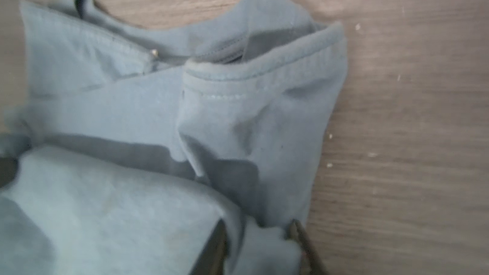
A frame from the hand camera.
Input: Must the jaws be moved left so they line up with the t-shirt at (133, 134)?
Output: Yes
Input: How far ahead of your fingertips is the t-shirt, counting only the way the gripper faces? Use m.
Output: ~0.046m
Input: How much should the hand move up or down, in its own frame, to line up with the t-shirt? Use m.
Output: 0.020m up
